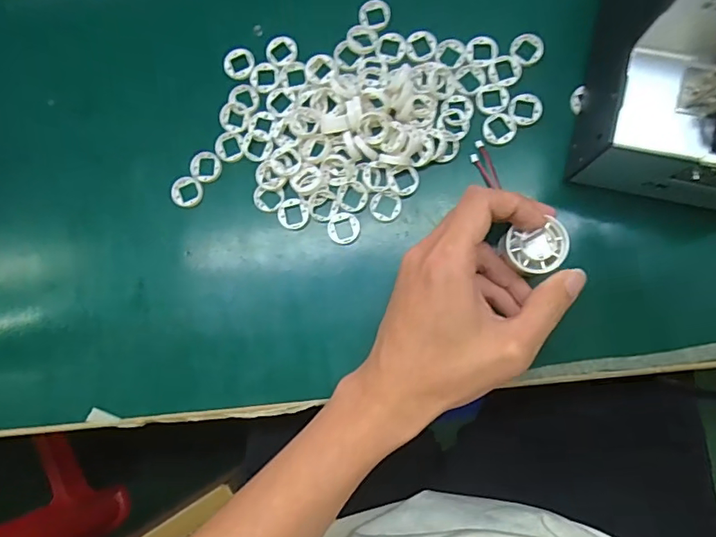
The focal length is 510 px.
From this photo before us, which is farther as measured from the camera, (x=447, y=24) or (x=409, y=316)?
(x=447, y=24)

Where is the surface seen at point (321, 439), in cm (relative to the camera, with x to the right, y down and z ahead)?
(-2.3, 10.6, 31.7)

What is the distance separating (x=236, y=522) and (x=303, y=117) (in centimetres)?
27.0

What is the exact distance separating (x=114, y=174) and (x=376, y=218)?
0.665 feet

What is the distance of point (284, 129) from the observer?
1.204 ft

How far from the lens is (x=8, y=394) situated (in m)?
0.36

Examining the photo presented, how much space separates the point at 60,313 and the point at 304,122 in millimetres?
225

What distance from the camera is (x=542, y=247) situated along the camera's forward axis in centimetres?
31.3

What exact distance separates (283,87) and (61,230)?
0.20m

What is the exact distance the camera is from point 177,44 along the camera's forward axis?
15.54 inches

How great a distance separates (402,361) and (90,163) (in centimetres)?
28.1

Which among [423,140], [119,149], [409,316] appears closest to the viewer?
[409,316]

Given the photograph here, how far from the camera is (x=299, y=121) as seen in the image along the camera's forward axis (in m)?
0.36

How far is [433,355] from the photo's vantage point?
0.29m

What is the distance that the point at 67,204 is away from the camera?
0.39 metres

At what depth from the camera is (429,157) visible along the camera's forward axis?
35.2 centimetres

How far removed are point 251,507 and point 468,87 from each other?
318 mm

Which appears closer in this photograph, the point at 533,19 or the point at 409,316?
the point at 409,316

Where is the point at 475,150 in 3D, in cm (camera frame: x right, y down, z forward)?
(8.2, -8.2, 35.7)

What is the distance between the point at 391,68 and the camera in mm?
367

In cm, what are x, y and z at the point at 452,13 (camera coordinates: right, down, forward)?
(7.0, -18.8, 37.5)

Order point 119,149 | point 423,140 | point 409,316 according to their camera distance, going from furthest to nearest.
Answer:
point 119,149, point 423,140, point 409,316
